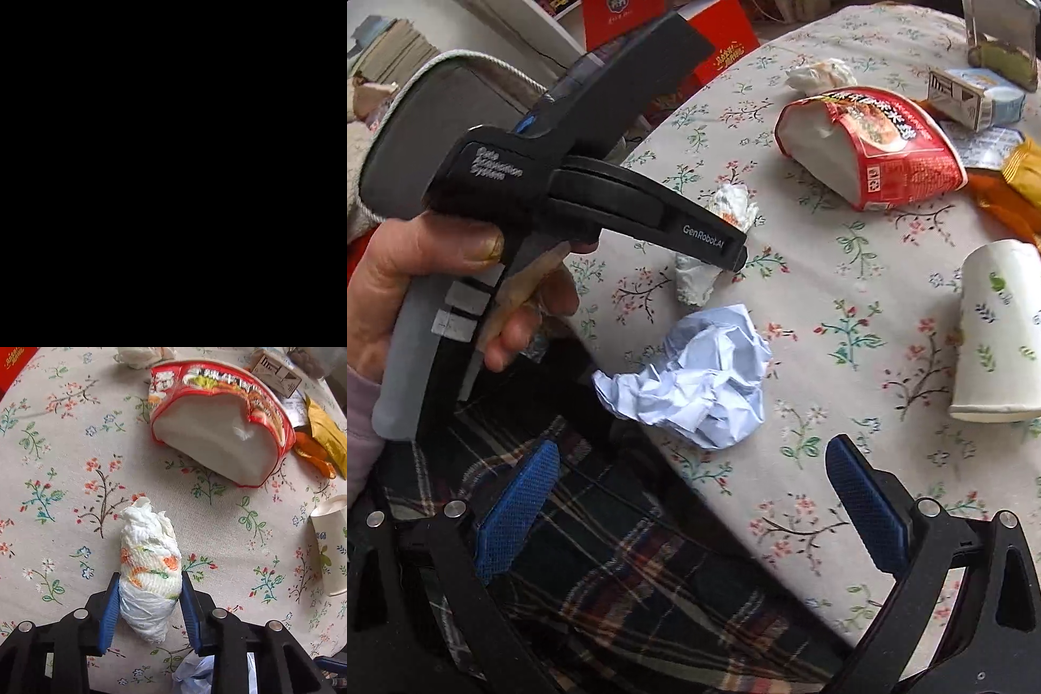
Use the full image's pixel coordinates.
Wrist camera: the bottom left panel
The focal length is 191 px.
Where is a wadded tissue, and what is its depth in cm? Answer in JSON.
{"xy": [151, 571], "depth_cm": 9.2}
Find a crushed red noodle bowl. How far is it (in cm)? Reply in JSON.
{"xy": [219, 429], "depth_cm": 9.4}
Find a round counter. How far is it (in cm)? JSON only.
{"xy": [37, 482], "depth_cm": 12.8}
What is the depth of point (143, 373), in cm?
13.8
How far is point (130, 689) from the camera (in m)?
0.127
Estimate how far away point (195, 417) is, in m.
0.094
